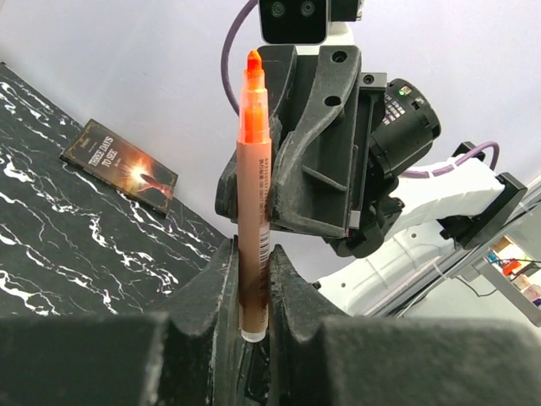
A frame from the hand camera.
Point 315,22 is at a depth of 22.1 cm.
Taking point 292,105 as the reference, point 9,243 is farther away by 22.2 cm.
Of point 193,71 and point 9,163, the shallower in depth is point 9,163.
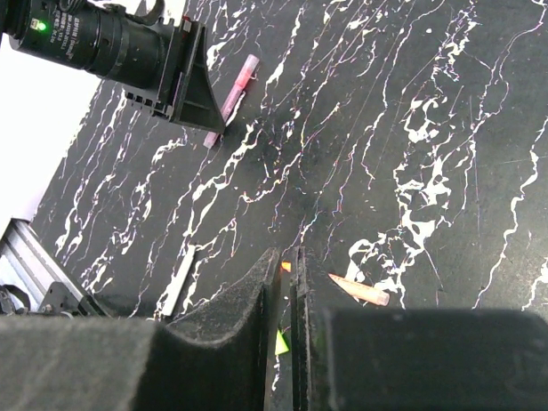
Point 312,14 is at a depth of 43.1 cm.
Of point 457,211 and point 125,399, the shallower in depth is point 125,399.
